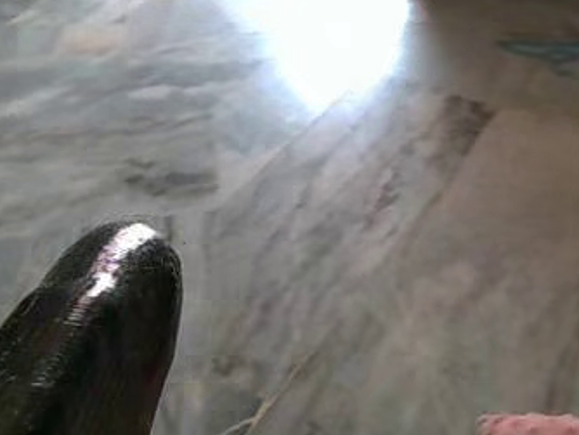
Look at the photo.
Find the distance between the spot at column 94, row 245 and the camera. Give it in meters. Just the number. 0.093
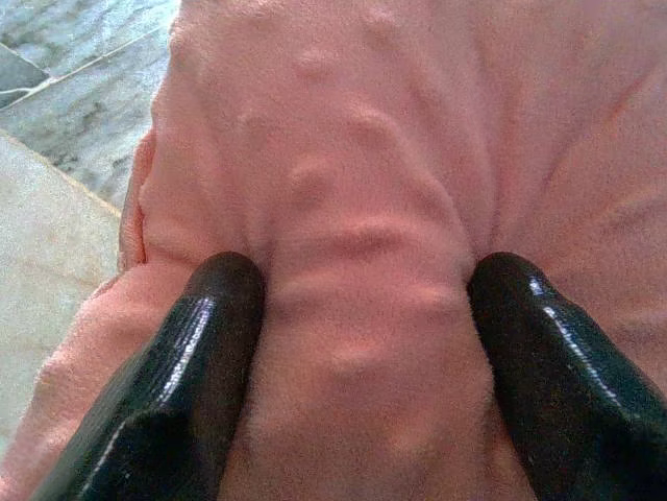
Find the distance between the spot at column 92, row 99 and the camera. Give it in meters. Just the number. 0.544
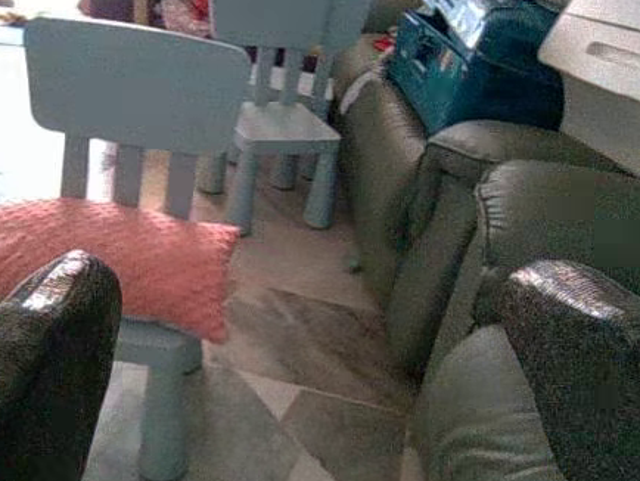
Find the distance between the spot at column 562, row 67 and the camera. Give it in meters. Just the number. 1.021
